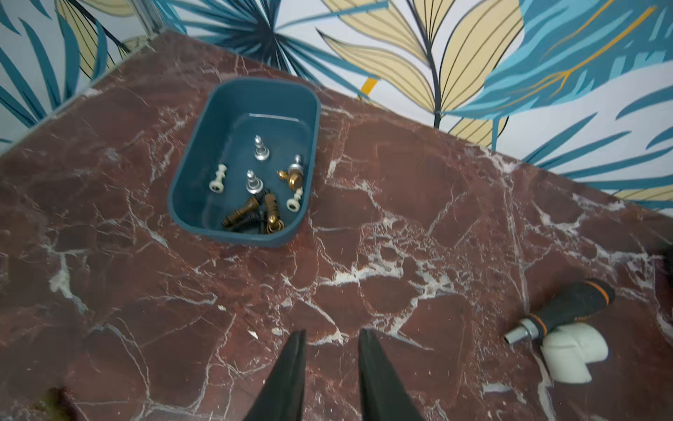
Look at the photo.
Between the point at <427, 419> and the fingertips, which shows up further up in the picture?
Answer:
the fingertips
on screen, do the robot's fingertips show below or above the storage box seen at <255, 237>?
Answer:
below
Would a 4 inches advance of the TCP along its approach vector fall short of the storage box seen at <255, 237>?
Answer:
yes
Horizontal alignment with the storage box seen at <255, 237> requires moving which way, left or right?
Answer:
left
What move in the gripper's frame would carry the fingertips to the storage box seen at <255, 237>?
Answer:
3.4 inches to the left, 2.3 inches down and 6.2 inches forward
